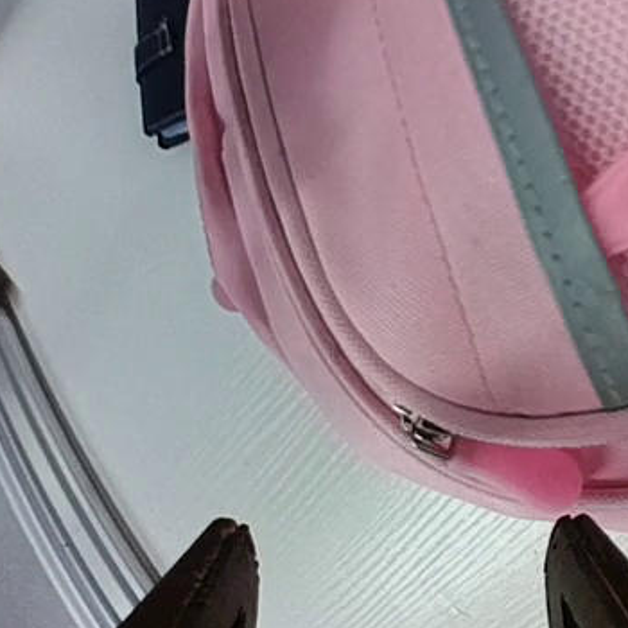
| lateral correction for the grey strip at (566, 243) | Right |
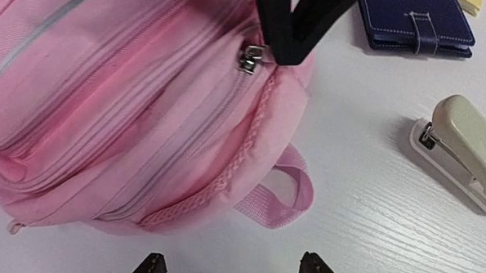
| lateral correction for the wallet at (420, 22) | Right |
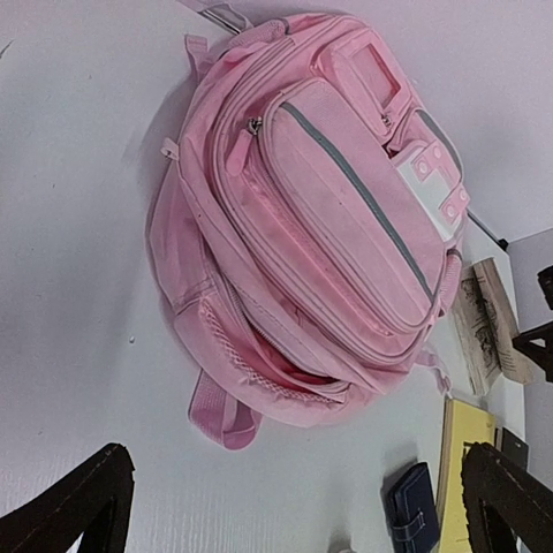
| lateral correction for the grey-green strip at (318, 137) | Right |
